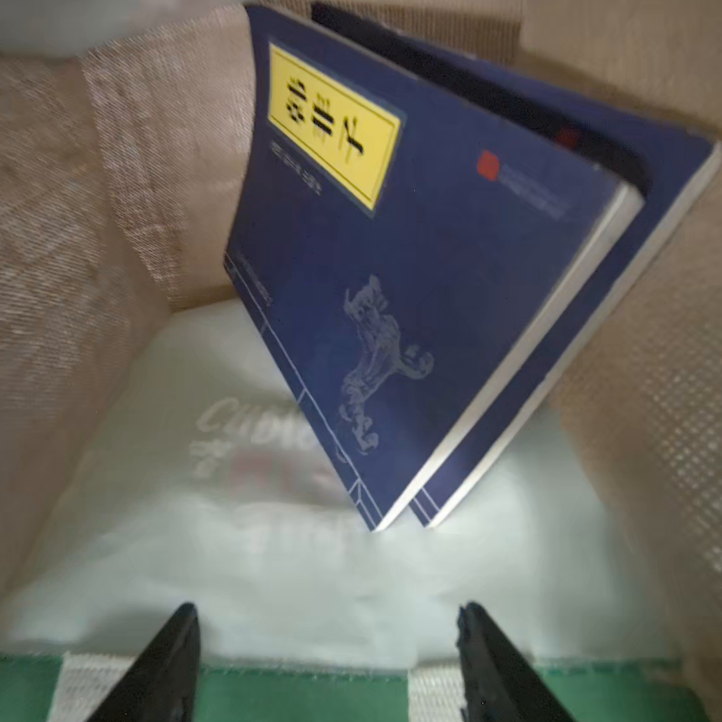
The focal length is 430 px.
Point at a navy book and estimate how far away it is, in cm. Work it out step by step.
Pixel: (426, 228)
Opposite edges: (314, 430), (450, 90)
Span in the image = √((450 − 314)² + (430 − 90)²) = 366 px
True span ≈ 12.5 cm
Depth = focal length × true span ÷ span in the image = 430 × 12.5 ÷ 366 = 14.7 cm
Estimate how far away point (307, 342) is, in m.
0.19
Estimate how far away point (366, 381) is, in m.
0.16
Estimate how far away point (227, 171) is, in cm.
22.7
